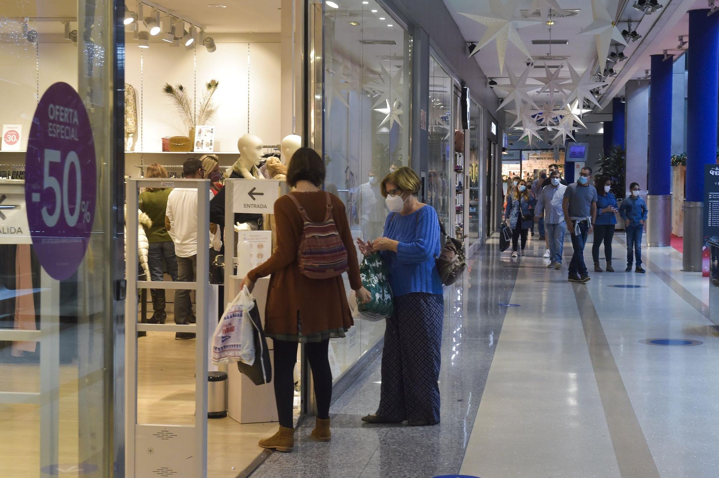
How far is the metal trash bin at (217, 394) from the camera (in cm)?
442.2
